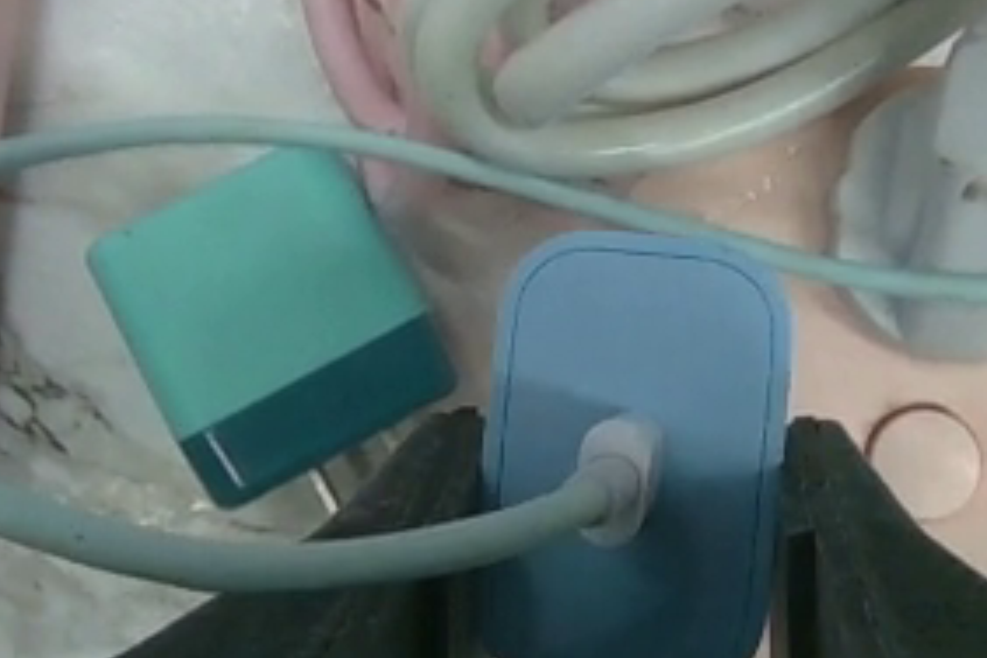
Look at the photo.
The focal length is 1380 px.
**Would the teal plug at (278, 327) be too wide to fit between fingers spread 9 cm apart?**
No

**which way must the teal plug travel sideways to end up centred in the photo?**
right

